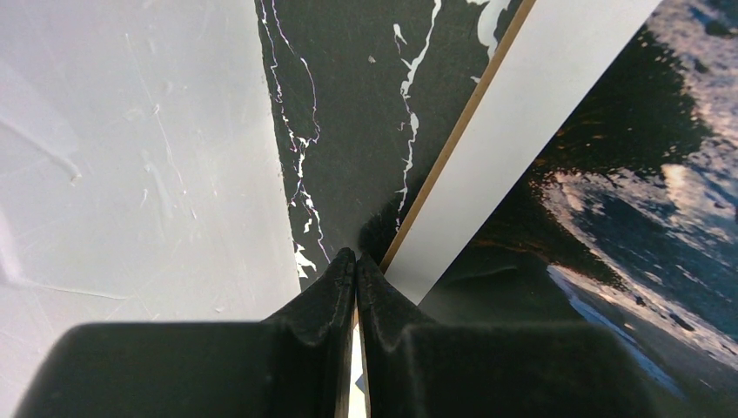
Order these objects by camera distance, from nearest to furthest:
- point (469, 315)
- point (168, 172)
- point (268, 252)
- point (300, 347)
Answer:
point (300, 347)
point (469, 315)
point (168, 172)
point (268, 252)

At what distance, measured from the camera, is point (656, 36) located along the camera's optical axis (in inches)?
2.44

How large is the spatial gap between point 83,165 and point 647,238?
0.576 feet

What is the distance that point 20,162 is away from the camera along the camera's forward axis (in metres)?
0.120

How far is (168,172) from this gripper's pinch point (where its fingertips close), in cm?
9.4

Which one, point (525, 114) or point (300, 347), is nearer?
point (300, 347)

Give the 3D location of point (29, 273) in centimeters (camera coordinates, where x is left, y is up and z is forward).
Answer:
(12.0, -2.2, 13.4)

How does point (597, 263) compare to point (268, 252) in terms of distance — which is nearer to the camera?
point (597, 263)

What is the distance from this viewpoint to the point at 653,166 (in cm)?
7.3

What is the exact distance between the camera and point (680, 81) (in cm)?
6.3

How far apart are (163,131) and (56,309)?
0.270 ft

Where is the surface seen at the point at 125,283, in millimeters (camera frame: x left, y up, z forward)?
(108, -32, 170)

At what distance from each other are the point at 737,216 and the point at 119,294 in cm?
21.0

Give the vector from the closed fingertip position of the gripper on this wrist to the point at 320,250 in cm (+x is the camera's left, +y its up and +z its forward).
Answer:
(1.6, 0.1, 1.7)

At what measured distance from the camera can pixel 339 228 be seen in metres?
0.149

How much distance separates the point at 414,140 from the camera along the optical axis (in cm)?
10.5

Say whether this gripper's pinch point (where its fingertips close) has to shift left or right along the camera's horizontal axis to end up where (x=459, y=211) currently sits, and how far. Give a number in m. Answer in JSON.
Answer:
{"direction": "right", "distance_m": 0.030}

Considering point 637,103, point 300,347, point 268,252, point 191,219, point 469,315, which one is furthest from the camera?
point 268,252

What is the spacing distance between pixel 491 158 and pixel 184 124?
13.6 cm

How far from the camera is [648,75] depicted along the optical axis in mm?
65

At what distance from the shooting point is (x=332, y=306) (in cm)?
8.8

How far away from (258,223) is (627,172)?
0.198 m

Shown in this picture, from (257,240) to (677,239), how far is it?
0.209m

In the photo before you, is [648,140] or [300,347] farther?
[648,140]

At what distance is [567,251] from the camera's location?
0.095 m

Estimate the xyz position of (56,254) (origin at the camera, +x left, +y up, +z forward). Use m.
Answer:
(0.115, -0.016, 0.139)

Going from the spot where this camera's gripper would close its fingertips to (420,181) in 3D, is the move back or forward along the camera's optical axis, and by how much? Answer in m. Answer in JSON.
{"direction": "back", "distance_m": 0.037}
